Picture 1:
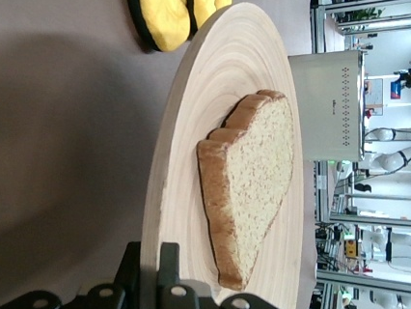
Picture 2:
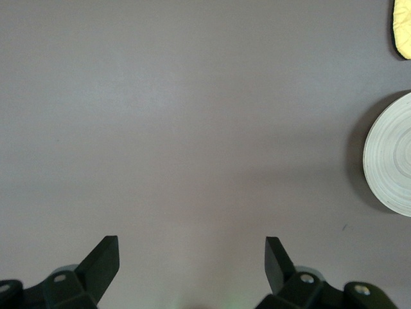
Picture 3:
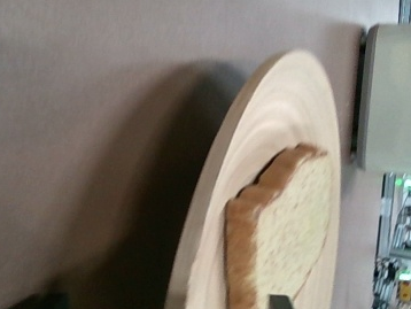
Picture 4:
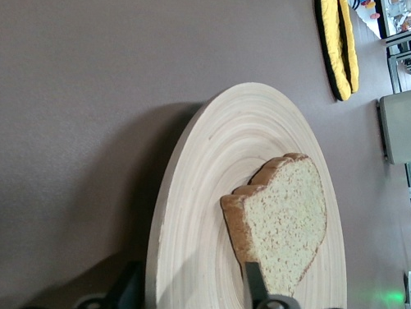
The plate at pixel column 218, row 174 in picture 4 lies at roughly 0.22 metres from the camera.
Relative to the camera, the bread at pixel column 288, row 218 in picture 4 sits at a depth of 0.27 metres.
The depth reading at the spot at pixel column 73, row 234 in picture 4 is 0.16 metres.
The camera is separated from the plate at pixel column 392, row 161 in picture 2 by 0.58 metres.
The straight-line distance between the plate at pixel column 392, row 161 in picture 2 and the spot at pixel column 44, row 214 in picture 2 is 0.88 metres.
